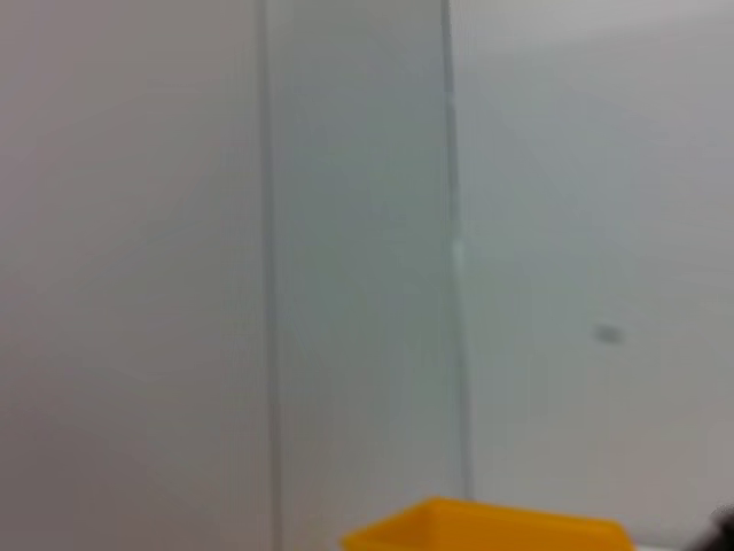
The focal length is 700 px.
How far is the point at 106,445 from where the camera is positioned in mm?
503

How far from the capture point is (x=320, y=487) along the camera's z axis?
69.4 cm

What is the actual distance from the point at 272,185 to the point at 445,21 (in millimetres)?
481

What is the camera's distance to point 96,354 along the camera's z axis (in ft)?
1.646

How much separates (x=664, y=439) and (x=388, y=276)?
15.51 inches

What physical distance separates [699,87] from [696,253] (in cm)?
20.1

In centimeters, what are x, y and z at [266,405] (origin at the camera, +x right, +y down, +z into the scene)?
(-8.5, 11.7, 64.2)

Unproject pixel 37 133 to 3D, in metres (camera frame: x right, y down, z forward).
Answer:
(-0.216, -0.097, 0.474)

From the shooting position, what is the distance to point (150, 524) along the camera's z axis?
52.8 cm

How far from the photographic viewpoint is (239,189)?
63.4 centimetres

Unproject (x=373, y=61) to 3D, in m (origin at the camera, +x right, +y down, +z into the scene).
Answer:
(0.017, -0.263, 0.848)

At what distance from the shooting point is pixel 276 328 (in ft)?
2.169

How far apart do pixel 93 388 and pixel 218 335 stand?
0.410 feet

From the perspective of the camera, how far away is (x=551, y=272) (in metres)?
0.936

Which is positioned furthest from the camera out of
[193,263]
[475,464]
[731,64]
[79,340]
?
[475,464]

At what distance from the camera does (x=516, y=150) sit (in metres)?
0.965

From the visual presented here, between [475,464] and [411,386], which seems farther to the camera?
[475,464]

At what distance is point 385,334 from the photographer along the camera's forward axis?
820 millimetres

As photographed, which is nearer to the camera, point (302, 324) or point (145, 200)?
point (145, 200)

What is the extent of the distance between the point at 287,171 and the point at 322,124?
0.088 m

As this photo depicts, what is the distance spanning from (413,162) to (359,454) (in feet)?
1.252

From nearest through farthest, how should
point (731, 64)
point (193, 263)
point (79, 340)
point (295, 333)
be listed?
point (79, 340), point (193, 263), point (295, 333), point (731, 64)
